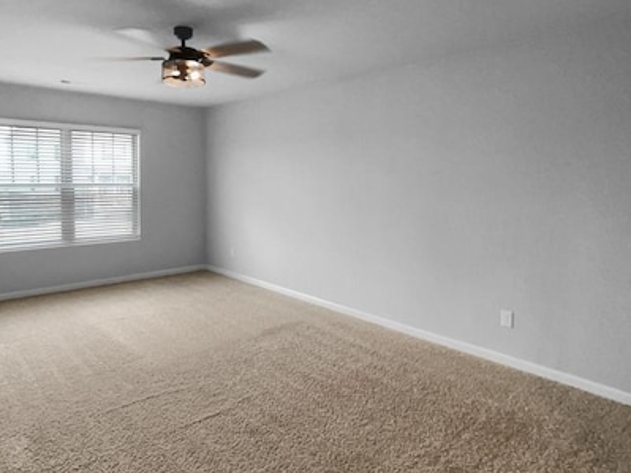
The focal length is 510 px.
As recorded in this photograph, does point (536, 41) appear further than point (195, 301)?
No

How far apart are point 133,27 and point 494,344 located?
3.38 m

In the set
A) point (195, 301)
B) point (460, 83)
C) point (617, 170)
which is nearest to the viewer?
point (617, 170)

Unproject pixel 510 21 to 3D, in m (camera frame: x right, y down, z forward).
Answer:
(1.17, -1.29, 3.31)

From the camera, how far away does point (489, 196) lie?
3.92 m

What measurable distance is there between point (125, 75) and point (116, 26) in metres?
1.55

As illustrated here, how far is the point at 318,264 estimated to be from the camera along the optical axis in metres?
5.41

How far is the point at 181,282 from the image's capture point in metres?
6.31

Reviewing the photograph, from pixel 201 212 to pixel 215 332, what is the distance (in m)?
3.03

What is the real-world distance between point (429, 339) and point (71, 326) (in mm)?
3176

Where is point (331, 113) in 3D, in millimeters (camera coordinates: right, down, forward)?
(143, -1192, 5170)

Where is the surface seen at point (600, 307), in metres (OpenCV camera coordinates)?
(1.81, 0.47, 3.31)

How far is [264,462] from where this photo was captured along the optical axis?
7.67 feet

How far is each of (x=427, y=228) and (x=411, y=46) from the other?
1.40 metres

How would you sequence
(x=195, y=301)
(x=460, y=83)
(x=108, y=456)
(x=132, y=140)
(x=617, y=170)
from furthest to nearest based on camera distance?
(x=132, y=140), (x=195, y=301), (x=460, y=83), (x=617, y=170), (x=108, y=456)

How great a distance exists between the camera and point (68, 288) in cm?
582

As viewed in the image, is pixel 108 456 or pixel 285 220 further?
pixel 285 220

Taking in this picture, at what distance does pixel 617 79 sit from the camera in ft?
10.6

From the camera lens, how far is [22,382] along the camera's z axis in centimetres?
319

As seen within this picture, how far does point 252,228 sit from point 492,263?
3215 mm

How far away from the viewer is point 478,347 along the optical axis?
13.1 feet

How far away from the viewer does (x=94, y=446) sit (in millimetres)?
2419

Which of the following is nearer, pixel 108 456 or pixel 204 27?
pixel 108 456
